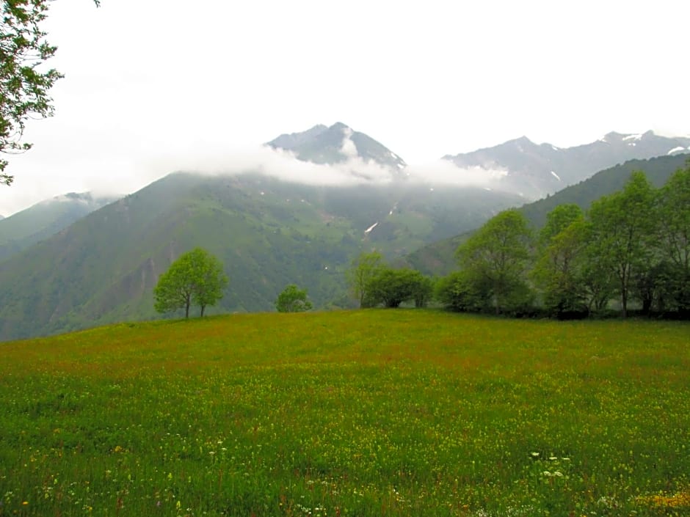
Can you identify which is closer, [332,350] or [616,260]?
[332,350]

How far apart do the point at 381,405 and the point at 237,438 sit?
6.60 m

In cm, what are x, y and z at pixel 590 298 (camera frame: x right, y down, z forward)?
(3548, 573, 5575)

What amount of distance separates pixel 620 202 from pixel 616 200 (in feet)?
1.85

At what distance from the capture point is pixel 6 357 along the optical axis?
31.5 metres

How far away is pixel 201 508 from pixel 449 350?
27864 mm

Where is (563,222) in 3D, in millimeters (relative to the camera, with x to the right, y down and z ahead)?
(36689, -6043, 64812)

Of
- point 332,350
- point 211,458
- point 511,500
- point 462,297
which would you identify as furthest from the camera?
point 462,297

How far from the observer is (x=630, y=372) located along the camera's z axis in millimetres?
22016

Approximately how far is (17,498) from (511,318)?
205ft

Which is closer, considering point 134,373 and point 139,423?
point 139,423

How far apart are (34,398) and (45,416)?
8.43 ft

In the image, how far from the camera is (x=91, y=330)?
63.3 meters

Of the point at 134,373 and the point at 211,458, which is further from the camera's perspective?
the point at 134,373

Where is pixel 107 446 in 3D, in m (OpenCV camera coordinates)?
(-6.85, 5.44, 11.13)

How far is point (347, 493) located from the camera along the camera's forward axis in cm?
813

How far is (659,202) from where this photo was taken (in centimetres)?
5038

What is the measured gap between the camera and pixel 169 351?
113ft

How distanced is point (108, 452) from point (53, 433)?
248 centimetres

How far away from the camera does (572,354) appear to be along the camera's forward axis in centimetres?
2861

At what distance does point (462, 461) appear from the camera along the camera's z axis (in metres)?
10.6

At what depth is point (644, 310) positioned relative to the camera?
51219 mm

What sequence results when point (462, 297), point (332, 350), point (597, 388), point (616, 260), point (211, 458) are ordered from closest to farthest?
point (211, 458) < point (597, 388) < point (332, 350) < point (616, 260) < point (462, 297)
